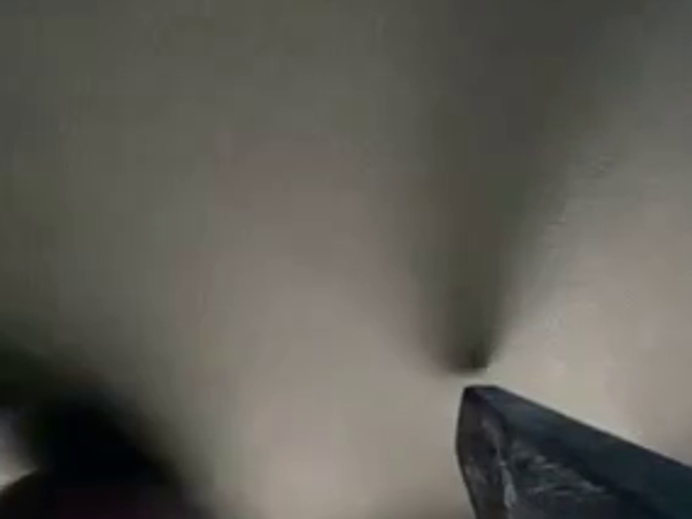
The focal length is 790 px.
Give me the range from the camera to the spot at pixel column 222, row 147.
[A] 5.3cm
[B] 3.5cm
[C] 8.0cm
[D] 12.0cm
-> C
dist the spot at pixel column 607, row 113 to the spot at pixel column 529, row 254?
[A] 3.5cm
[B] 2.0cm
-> B
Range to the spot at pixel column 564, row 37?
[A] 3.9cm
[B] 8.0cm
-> B
